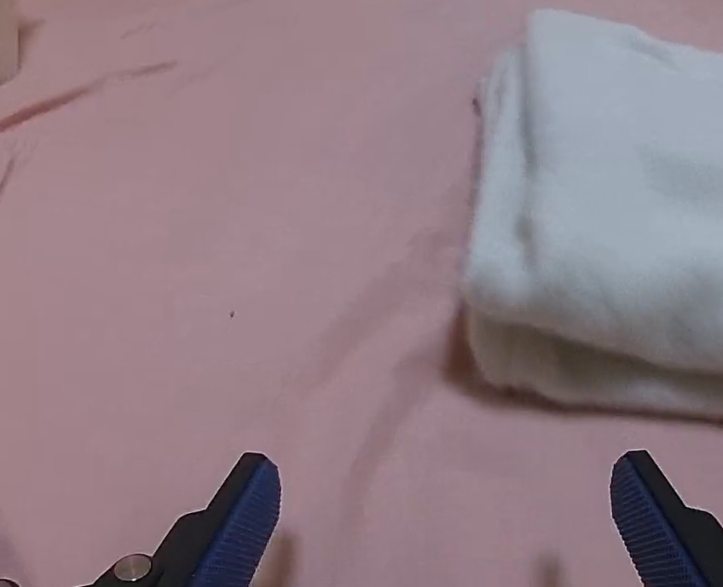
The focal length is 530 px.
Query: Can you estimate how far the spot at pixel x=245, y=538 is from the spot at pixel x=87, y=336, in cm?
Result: 17.2cm
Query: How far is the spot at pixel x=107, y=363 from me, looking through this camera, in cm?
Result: 21.5cm
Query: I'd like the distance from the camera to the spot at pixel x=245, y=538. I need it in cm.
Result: 9.4cm
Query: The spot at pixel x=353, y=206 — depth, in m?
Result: 0.266m
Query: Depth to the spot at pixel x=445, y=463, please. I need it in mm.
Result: 179mm
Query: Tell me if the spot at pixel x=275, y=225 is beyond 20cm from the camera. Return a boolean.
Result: True
